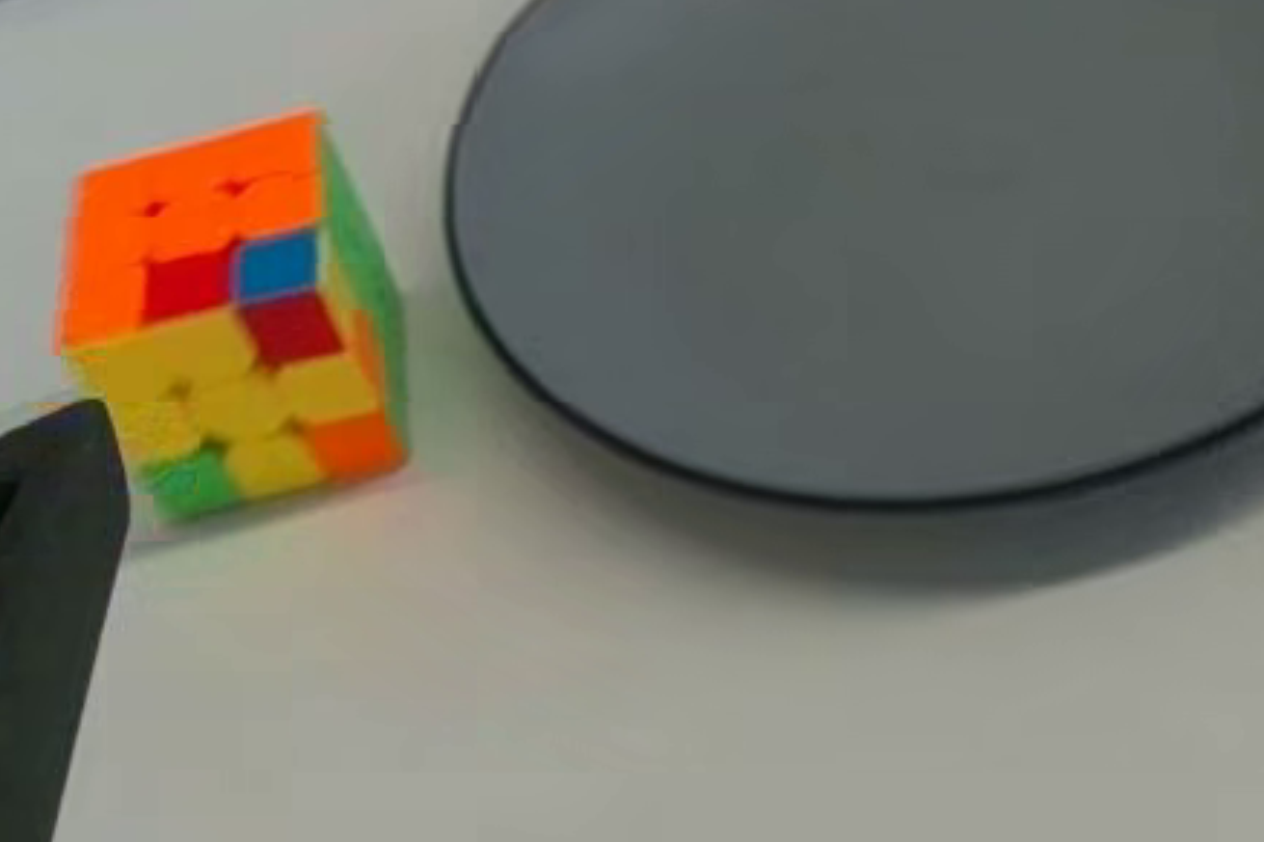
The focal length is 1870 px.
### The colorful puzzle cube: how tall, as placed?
It's 5.6 cm tall.

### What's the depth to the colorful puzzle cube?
Close to 36.3 cm.

